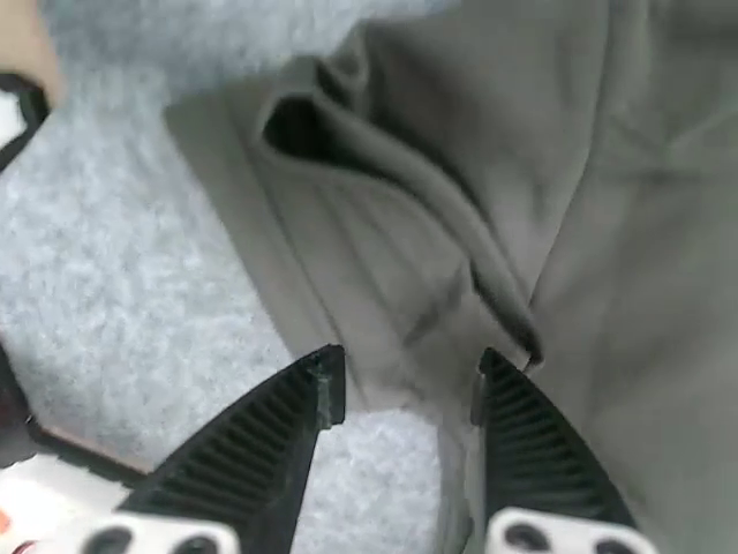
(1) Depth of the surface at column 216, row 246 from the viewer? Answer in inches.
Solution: Around 6.7 inches
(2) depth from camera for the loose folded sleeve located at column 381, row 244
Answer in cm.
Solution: Around 15.7 centimetres
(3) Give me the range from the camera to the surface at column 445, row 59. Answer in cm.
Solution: Around 13.4 centimetres
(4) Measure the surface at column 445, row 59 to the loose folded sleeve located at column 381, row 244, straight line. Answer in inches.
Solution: Around 2.1 inches
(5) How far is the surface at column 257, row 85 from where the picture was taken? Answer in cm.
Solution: Around 14.1 centimetres
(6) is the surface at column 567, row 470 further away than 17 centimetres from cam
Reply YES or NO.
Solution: NO
